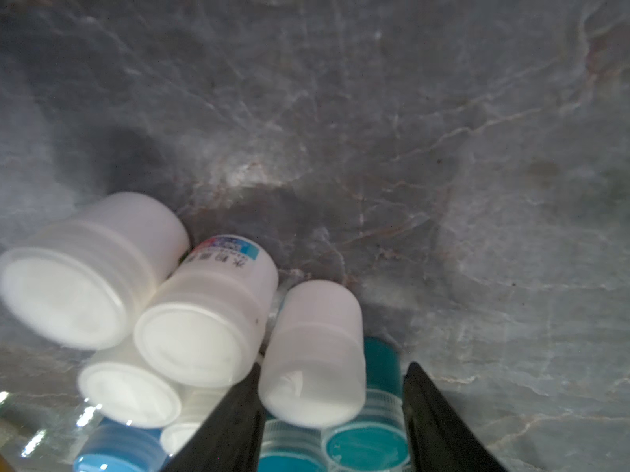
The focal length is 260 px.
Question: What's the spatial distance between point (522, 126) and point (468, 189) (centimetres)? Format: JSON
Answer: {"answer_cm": 2}

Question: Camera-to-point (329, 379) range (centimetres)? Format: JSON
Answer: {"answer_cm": 8}

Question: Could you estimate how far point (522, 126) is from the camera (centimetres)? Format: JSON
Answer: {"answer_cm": 7}

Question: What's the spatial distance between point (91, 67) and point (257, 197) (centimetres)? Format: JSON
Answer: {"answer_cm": 5}

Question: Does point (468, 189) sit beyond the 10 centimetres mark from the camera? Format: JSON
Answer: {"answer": false}

